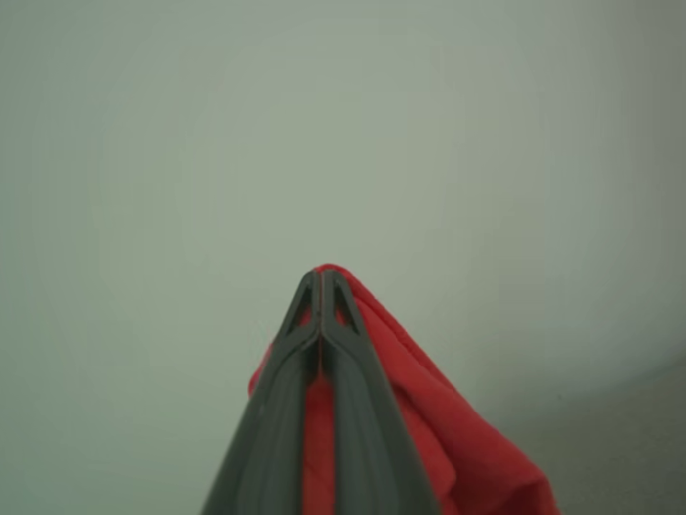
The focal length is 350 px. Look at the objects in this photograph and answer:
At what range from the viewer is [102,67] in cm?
40.9

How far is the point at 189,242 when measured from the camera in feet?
1.524

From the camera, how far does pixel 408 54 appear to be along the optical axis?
1.557 ft

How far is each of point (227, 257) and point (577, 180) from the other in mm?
518

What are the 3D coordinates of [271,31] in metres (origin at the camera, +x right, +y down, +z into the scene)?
(-0.095, -0.298, 0.440)

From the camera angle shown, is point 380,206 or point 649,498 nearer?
point 649,498

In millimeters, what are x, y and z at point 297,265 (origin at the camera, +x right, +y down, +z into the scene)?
(-65, 11, 488)

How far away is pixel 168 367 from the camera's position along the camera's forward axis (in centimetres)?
47.9

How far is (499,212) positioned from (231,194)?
38.1cm

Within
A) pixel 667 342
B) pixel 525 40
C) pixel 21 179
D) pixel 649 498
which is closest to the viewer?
pixel 649 498

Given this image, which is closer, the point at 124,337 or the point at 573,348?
the point at 124,337

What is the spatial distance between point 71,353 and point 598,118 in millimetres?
833

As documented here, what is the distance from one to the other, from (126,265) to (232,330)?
17.2 cm

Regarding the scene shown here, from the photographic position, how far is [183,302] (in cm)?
47.2

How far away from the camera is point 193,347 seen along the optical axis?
18.94 inches

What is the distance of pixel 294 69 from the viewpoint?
0.454 meters

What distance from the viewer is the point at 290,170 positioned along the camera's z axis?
1.554 feet

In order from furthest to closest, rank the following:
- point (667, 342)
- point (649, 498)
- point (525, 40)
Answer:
point (667, 342), point (525, 40), point (649, 498)

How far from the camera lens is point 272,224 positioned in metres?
0.478

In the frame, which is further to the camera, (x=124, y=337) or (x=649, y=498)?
(x=124, y=337)

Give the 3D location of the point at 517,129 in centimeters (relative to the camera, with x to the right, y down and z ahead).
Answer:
(24.7, -18.3, 50.8)

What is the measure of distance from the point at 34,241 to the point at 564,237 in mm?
753

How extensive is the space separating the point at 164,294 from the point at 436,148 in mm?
432
